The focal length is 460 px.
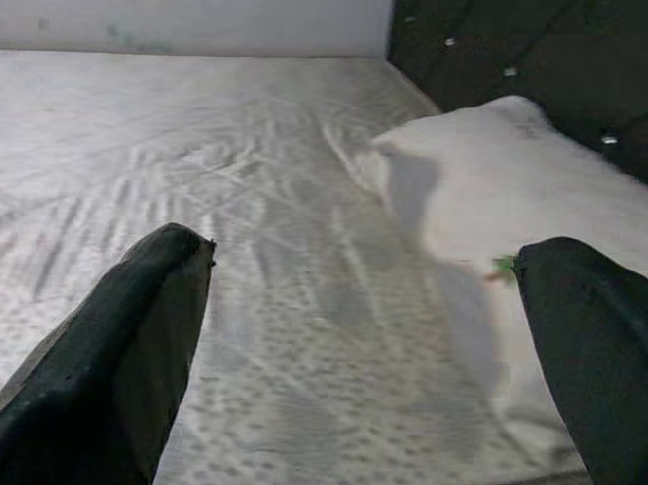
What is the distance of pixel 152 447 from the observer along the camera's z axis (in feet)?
0.243

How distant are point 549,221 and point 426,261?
152 millimetres

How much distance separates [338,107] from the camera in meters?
1.114

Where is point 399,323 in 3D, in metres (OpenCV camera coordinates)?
(0.092, 0.100, 0.577)

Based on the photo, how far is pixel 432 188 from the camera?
0.623 meters

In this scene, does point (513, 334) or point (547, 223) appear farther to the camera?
point (547, 223)

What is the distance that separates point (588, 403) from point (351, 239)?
62.9 cm

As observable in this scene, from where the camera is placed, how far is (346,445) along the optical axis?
0.446 meters

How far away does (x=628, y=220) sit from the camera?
487 millimetres

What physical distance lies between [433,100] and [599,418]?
1.177 m

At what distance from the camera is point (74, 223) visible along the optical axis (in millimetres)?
681

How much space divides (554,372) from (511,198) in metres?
0.490

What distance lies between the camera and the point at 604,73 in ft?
2.192

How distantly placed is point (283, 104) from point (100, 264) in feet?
2.102

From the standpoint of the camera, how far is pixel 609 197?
51.9 cm

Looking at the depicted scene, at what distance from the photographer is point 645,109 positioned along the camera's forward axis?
611 mm

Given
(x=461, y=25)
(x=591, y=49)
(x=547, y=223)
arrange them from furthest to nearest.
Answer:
(x=461, y=25)
(x=591, y=49)
(x=547, y=223)

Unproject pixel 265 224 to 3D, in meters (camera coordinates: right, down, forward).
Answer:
(-0.089, -0.027, 0.717)

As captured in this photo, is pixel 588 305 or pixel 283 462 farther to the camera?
pixel 283 462

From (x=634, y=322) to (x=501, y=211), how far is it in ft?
1.619

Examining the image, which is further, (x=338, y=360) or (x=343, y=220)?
(x=343, y=220)

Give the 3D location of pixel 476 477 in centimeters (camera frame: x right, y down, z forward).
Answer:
(14.0, 21.6, 43.5)

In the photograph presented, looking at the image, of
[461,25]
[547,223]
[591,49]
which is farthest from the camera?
[461,25]
